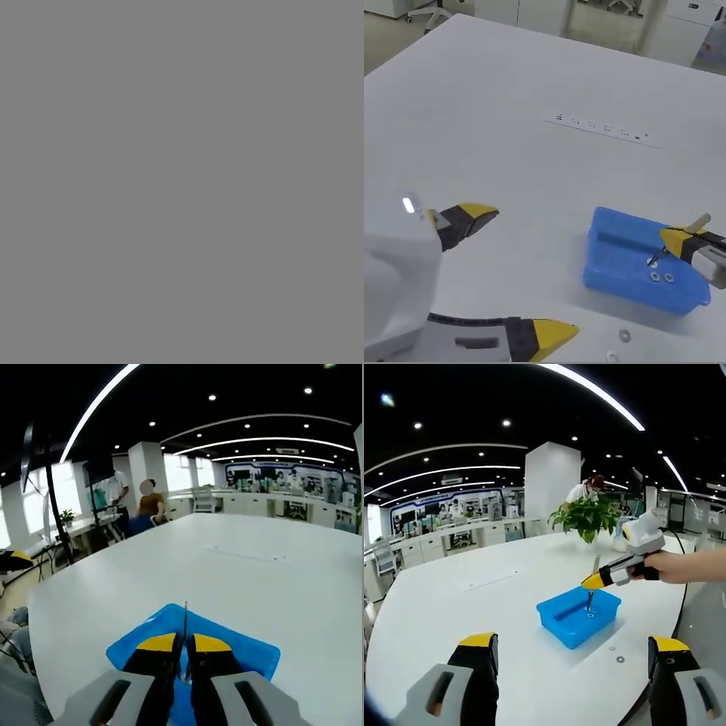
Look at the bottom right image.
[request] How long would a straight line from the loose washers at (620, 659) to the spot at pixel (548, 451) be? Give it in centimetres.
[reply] 345.9 cm
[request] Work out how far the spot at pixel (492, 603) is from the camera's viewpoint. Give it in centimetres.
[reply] 44.0 cm
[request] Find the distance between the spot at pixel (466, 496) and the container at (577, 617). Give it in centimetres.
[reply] 621.1 cm
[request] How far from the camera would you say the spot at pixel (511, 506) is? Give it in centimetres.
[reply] 365.1 cm
